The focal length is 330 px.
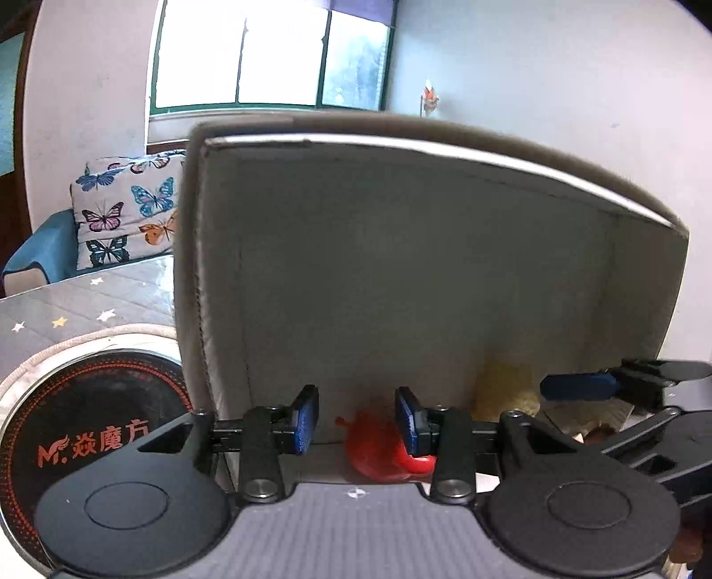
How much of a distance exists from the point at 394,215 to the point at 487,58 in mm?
2506

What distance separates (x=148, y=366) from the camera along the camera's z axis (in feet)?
0.867

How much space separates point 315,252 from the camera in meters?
0.168

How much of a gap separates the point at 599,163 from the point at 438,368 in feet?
6.355

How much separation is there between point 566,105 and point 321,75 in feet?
6.471

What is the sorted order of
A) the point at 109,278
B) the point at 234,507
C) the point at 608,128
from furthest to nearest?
the point at 608,128
the point at 109,278
the point at 234,507

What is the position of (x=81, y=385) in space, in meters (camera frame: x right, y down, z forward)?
(-0.258, 0.067, 0.222)

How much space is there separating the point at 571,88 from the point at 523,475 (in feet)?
7.346

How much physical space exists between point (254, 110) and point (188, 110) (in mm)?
516

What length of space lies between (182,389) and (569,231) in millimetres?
331

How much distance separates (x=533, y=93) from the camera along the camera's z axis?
1.537 metres

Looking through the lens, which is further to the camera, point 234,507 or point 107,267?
point 107,267

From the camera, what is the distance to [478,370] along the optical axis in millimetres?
237

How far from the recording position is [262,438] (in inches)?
3.24

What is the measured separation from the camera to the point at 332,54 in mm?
2228

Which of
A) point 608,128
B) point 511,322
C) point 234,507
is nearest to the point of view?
point 234,507

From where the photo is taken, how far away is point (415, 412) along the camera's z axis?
10.9 centimetres

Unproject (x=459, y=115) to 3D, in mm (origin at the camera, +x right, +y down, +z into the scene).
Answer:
(756, -1481, 2069)

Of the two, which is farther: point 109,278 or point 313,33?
point 313,33

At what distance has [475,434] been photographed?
93mm

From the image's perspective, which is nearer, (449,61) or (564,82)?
(564,82)

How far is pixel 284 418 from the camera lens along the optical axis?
0.105 meters

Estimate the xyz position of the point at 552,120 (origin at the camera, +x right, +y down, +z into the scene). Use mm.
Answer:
(1183, -1178, 1508)
